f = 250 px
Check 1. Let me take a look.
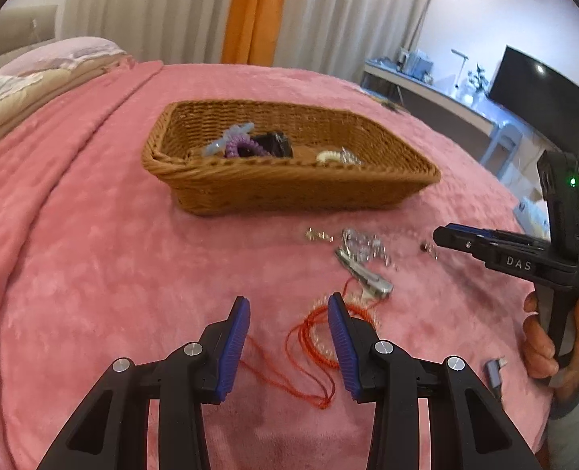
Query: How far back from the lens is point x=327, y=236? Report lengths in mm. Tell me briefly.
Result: 208 mm from the camera.
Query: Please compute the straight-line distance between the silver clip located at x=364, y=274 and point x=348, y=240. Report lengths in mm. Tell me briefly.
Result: Approximately 38 mm.
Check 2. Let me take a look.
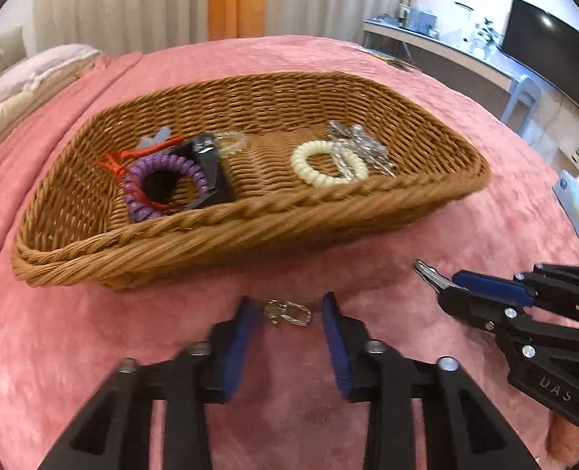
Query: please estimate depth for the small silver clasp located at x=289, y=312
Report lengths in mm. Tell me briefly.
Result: Looks like 120 mm.
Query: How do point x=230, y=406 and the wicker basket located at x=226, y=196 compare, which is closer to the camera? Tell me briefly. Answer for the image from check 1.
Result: It looks like point x=230, y=406 is nearer.
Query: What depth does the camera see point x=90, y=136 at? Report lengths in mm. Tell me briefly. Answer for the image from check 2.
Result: I'd estimate 141 mm.
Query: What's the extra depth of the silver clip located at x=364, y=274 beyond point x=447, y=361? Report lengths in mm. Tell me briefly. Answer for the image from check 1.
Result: It's 116 mm farther away.
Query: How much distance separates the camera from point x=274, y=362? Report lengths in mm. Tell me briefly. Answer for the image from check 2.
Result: The camera is 104 mm from point x=274, y=362.
